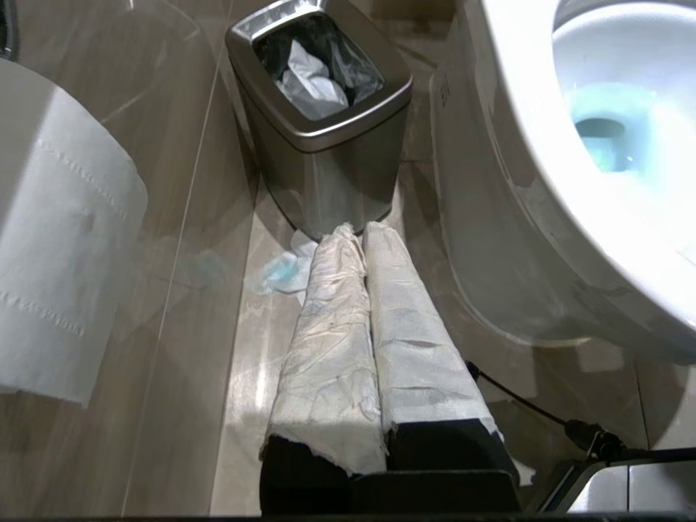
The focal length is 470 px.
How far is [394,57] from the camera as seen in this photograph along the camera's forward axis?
0.587 metres

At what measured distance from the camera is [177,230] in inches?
19.65

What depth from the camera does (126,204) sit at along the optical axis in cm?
20.0

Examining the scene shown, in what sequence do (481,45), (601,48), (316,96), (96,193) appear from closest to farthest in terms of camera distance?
(96,193) < (481,45) < (601,48) < (316,96)

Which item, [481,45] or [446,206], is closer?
[481,45]

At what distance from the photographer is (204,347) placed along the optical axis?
1.970ft

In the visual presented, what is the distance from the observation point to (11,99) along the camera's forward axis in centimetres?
14.9

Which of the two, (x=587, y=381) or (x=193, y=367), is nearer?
(x=193, y=367)

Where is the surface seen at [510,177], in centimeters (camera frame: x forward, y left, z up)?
(43.6, -14.7, 7.6)

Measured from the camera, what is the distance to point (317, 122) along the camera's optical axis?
0.546m

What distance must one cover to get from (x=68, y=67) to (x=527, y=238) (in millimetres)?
421

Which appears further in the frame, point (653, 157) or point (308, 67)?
point (308, 67)

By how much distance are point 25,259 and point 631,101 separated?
2.202 feet

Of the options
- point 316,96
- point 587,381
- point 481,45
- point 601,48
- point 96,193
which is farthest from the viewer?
point 587,381

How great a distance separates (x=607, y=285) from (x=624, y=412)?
0.463 m

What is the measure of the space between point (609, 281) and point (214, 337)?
0.477m

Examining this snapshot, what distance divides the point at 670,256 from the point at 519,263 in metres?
0.279

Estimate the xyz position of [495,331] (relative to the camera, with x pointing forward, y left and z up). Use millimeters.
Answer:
(766, -235, -113)

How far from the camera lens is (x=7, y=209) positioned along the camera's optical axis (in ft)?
0.463

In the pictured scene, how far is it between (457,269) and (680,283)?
1.502ft

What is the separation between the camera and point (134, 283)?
0.409 meters

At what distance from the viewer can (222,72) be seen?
624 mm

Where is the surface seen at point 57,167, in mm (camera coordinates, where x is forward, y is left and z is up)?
(159, 102, 33)
